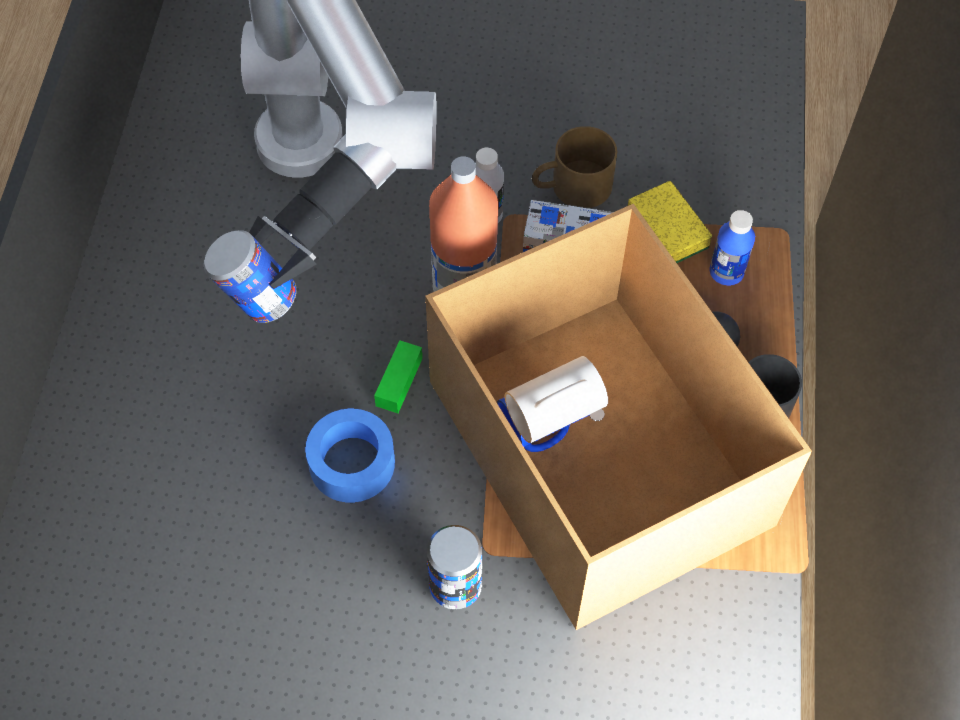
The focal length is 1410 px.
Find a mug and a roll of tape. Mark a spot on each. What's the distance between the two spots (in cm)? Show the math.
Mug: at (556, 399), depth ≈ 169.8 cm
Roll of tape: at (341, 430), depth ≈ 186.9 cm
Offset in the image plane ≈ 27.9 cm
Depth offset = 186.9 - 169.8 = 17.1 cm
Straight-line distance = sqrt(offset in the image plane^2 + depth offset^2) = sqrt(27.9^2 + 17.1^2) = 32.7 cm
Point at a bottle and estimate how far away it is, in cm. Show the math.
Location: (462, 225)
Edges: (430, 225), (497, 222)
Span in the image = sqrt((497 - 430)^2 + (225 - 222)^2) = 67 px
Actual span ≈ 8.6 cm
Distance = focal length * actual span / span in the image = 1410 * 8.6 / 67 = 181.0 cm
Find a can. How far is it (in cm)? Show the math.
Location: (248, 276)
Edges: (215, 241), (285, 311)
Span in the image = sqrt((285 - 215)^2 + (311 - 241)^2) = 99 px
Actual span ≈ 12.4 cm
Distance = focal length * actual span / span in the image = 1410 * 12.4 / 99 = 176.6 cm
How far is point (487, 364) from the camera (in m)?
1.94
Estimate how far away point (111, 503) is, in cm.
184.4
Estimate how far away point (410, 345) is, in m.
1.93
